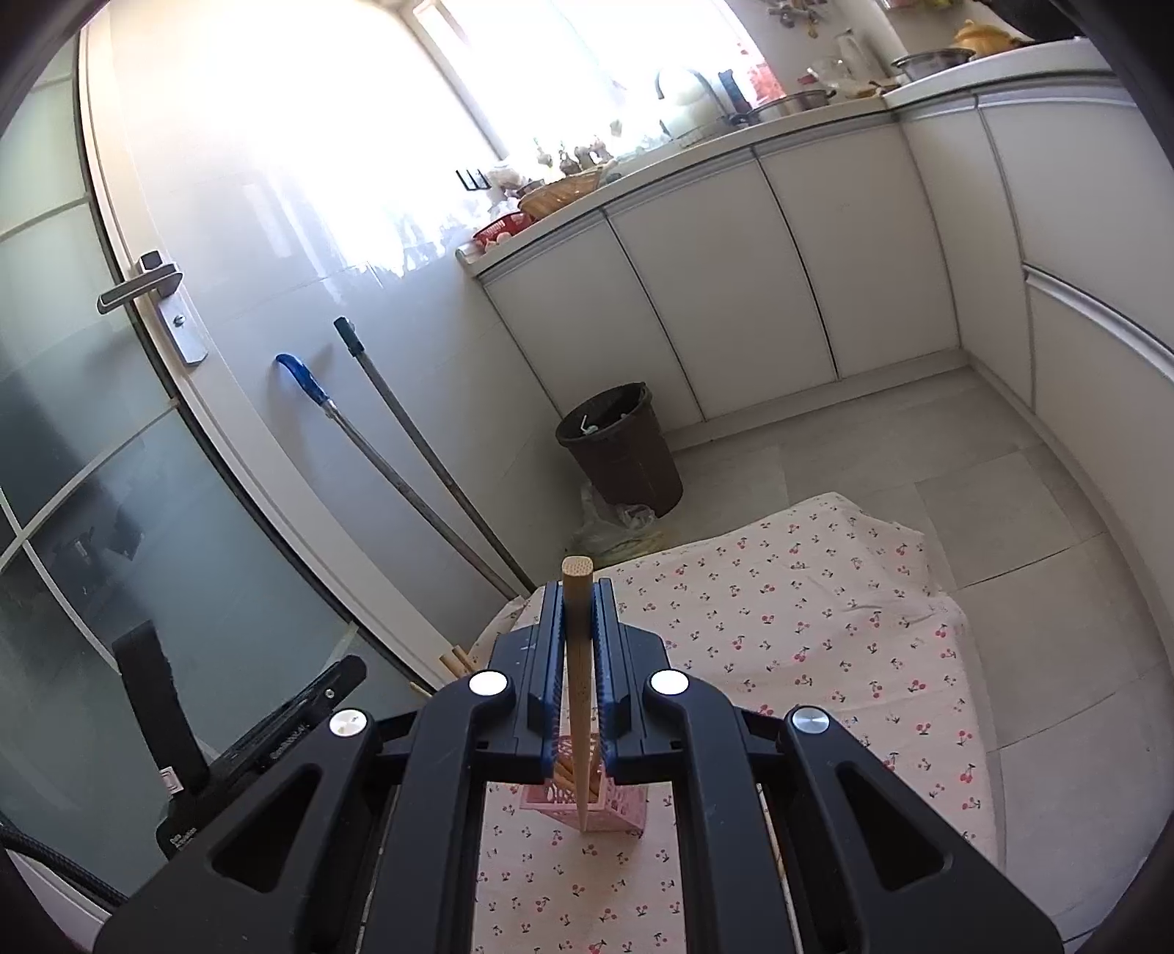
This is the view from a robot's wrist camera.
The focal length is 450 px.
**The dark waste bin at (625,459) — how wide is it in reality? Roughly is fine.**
approx. 21 centimeters

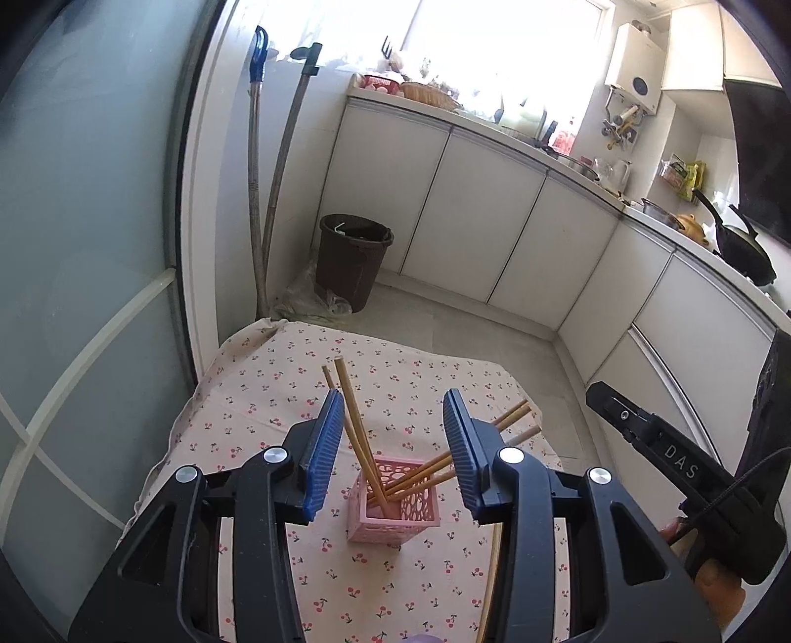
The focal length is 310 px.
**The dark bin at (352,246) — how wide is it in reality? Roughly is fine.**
approx. 22 centimeters

